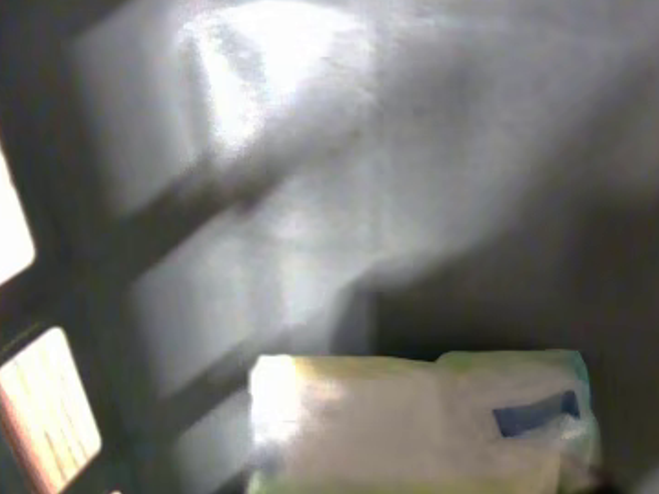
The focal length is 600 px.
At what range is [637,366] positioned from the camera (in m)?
0.085

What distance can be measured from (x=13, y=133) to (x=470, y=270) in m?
0.059

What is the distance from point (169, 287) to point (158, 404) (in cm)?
2.2

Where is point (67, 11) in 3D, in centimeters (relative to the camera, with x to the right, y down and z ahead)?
(-3.0, -2.7, 7.4)

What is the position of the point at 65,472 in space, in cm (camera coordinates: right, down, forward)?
(-3.7, 3.2, 9.0)

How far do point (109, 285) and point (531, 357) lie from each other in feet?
0.204

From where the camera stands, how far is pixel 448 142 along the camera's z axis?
7.7 cm

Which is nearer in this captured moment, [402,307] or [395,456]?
[395,456]

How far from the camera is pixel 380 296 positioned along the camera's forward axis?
0.092m

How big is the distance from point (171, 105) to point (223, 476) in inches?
2.74

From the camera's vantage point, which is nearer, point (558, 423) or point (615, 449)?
point (558, 423)

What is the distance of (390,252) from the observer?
0.288 feet

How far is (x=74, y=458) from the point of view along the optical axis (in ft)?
0.300

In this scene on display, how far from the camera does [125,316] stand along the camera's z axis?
0.309 ft

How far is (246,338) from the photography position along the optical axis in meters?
0.101

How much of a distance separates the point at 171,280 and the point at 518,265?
2.07 inches

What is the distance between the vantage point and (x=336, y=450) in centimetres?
7.1

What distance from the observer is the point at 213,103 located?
0.083 m

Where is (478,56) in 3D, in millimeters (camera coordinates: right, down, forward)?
(18, -23, 71)

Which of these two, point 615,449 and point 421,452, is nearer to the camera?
point 421,452

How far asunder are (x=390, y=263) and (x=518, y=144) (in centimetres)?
2.6
